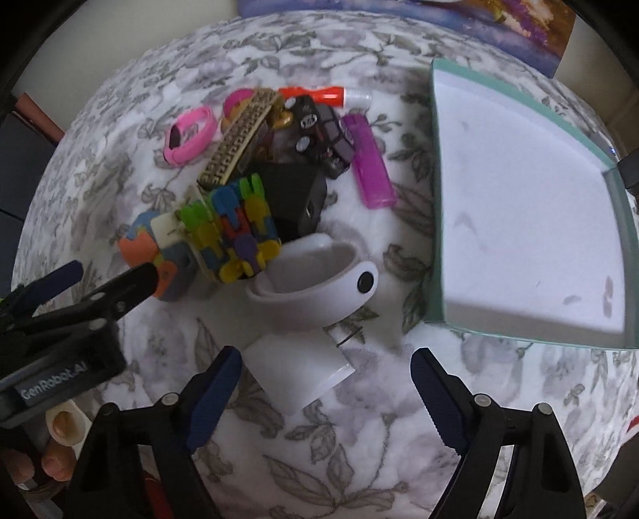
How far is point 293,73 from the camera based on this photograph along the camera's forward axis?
18.5cm

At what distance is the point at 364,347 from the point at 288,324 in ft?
0.184

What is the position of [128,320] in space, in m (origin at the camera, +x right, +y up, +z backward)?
(-0.165, -0.033, -0.158)

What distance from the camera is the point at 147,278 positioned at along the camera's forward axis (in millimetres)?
107

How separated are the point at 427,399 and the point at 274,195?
12.8cm

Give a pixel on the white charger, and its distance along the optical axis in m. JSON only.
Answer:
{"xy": [297, 373], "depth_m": 0.115}

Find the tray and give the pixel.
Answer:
[439,255]

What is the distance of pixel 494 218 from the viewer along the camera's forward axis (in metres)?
0.141

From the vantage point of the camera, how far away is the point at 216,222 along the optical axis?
0.100 meters

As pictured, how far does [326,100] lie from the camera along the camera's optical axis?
0.158m

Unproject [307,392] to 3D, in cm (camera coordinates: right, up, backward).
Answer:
(-0.8, -5.5, -11.3)

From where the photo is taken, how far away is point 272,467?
0.130 m

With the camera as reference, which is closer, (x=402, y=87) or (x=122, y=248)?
(x=122, y=248)

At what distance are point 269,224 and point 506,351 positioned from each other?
17.0cm

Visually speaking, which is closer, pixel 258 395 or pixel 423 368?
pixel 423 368

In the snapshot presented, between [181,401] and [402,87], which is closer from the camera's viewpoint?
[181,401]

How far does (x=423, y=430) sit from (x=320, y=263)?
123 mm

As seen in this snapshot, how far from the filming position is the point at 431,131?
0.160 metres

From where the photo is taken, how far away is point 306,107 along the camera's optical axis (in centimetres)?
13.7
